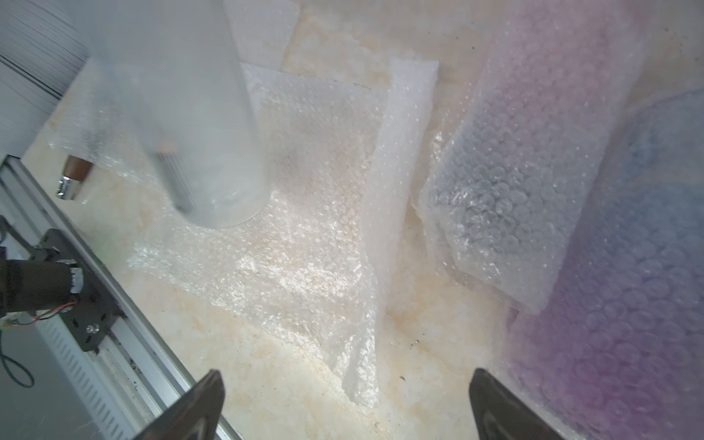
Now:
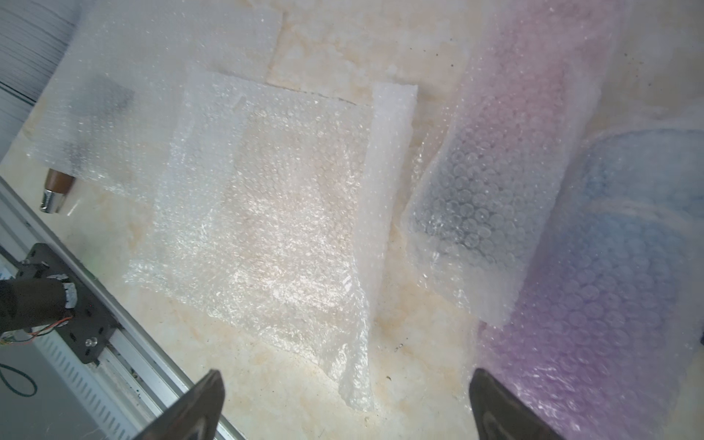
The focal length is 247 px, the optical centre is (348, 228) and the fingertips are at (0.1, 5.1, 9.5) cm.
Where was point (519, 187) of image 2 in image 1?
[557, 148]
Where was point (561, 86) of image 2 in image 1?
[604, 40]
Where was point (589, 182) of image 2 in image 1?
[638, 151]
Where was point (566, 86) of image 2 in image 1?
[610, 39]
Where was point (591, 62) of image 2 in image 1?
[637, 18]
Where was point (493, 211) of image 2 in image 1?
[528, 173]
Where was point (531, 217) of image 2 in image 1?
[573, 183]
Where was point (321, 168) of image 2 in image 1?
[334, 152]
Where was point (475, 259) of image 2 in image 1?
[507, 228]
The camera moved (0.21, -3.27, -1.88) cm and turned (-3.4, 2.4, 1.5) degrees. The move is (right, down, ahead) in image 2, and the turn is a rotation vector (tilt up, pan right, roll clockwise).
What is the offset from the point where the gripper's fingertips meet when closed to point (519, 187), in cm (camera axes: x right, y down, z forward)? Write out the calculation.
Match in image 1: (557, 148)
Lens distortion: small
Corrected for the turn = (557, 148) rotated by (3.4, -2.4, -1.5) degrees = (542, 129)
Disparity in y = 129 - 187 = -58 px
Pixels from centre = 129 - 228 = -99 px
Depth = (focal length * move down - pixels from centre * move ahead) / disparity = (247 * (-3.27) - (-99) * (-1.88)) / (-58) = (-807.69 - 186.12) / (-58) = -993.81 / (-58) = 17.1 cm
Right of the camera: about 11.9 cm
Down from the camera: about -2.7 cm
From the fingertips = (right, down, depth) - fingertips = (11.9, -2.7, 17.1) - (0.1, 5.1, 9.5) = (11.8, -7.8, 7.6) cm
Between the fingers? no
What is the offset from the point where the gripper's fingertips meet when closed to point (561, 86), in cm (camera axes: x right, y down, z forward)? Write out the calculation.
Match in image 1: (604, 40)
Lens distortion: small
Corrected for the turn = (604, 40) rotated by (3.4, -2.4, -1.5) degrees = (590, 18)
Disparity in y = 18 - 86 = -68 px
Pixels from centre = 18 - 228 = -210 px
Depth = (focal length * move down - pixels from centre * move ahead) / disparity = (247 * (-3.27) - (-210) * (-1.88)) / (-68) = (-807.69 - 394.8) / (-68) = -1202.49 / (-68) = 17.7 cm
Right of the camera: about 15.3 cm
Down from the camera: about -9.6 cm
From the fingertips = (right, down, depth) - fingertips = (15.3, -9.6, 17.7) - (0.1, 5.1, 9.5) = (15.2, -14.7, 8.2) cm
Between the fingers? no
